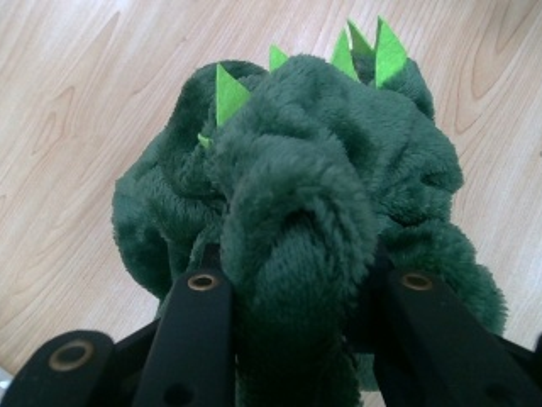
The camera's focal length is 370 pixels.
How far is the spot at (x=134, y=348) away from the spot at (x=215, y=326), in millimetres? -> 19 millimetres.
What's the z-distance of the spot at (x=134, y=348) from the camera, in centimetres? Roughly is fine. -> 7 centimetres.
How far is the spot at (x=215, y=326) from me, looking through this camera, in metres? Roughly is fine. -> 0.06 metres.
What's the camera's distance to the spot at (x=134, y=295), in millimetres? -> 249 millimetres.
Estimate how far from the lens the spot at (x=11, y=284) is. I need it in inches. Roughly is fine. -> 10 inches.
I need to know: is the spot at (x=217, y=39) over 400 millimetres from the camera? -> Nope.
